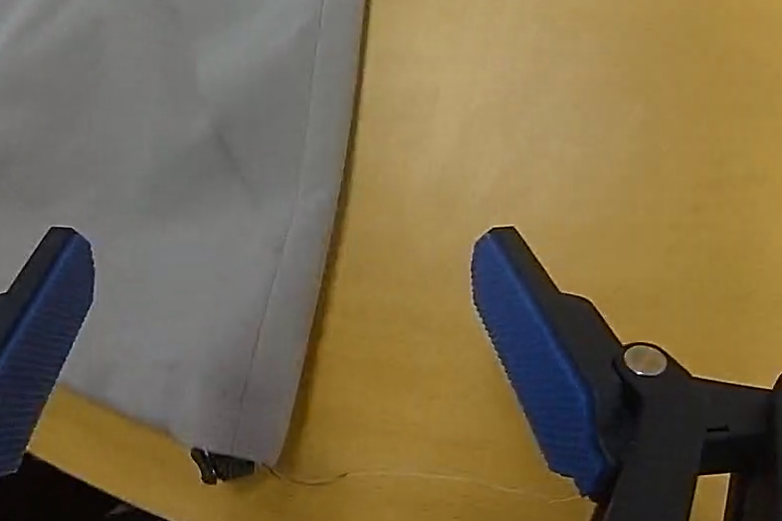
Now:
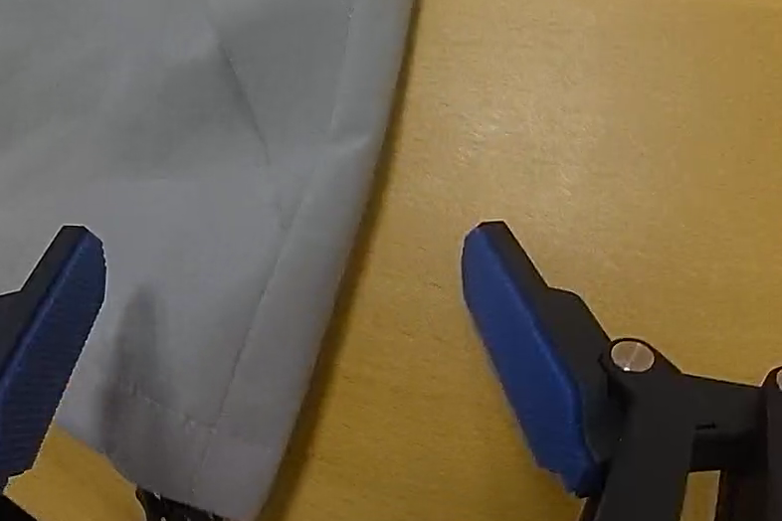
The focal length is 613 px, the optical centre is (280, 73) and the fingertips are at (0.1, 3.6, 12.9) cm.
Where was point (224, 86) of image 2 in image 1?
[219, 155]
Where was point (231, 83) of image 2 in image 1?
[223, 152]
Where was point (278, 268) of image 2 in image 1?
[274, 287]
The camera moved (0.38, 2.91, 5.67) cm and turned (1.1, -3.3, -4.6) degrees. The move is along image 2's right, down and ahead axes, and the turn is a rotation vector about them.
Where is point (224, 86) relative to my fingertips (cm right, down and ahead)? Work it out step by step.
In image 1: (219, 155)
Lens distortion: small
Corrected for the turn = (219, 155) rotated by (-1.1, 3.3, 4.6) degrees = (248, 163)
Disparity in y = 163 - 86 = 77 px
Pixels from centre = 163 - 73 = 90 px
Depth = (focal length · move down - pixels from centre · move ahead) / disparity = (613 · 2.91 - 90 · 5.67) / 77 = (1783.83 - 510.3) / 77 = 1273.53 / 77 = 16.5 cm
Right of the camera = (x - centre x) · depth / focal length = (224 - 280) · 16.5 / 613 = -1.5 cm
Down from the camera = (y - centre y) · depth / focal length = (86 - 73) · 16.5 / 613 = 0.3 cm
From the fingertips = (right, down, depth) - fingertips = (-1.5, 0.3, 16.5) - (0.1, 3.6, 12.9) = (-1.6, -3.3, 3.6) cm
Between the fingers? no
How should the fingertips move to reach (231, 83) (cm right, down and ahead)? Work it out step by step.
In image 1: (223, 152)
Lens distortion: small
Corrected for the turn = (223, 152) rotated by (-1.1, 3.3, 4.6) degrees = (252, 160)
Disparity in y = 160 - 83 = 77 px
Pixels from centre = 160 - 73 = 87 px
Depth = (focal length · move down - pixels from centre · move ahead) / disparity = (613 · 2.91 - 87 · 5.67) / 77 = (1783.83 - 493.29) / 77 = 1290.54 / 77 = 16.8 cm
Right of the camera = (x - centre x) · depth / focal length = (231 - 280) · 16.8 / 613 = -1.3 cm
Down from the camera = (y - centre y) · depth / focal length = (83 - 73) · 16.8 / 613 = 0.3 cm
From the fingertips = (right, down, depth) - fingertips = (-1.3, 0.3, 16.8) - (0.1, 3.6, 12.9) = (-1.4, -3.3, 3.9) cm
Between the fingers? no
